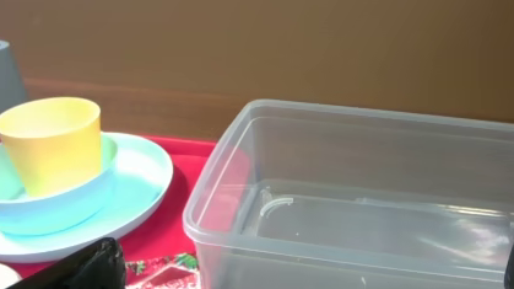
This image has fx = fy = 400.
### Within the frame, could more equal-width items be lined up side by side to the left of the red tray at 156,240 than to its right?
No.

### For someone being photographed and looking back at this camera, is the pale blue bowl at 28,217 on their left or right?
Right.

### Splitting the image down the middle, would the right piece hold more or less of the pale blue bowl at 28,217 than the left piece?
Less.

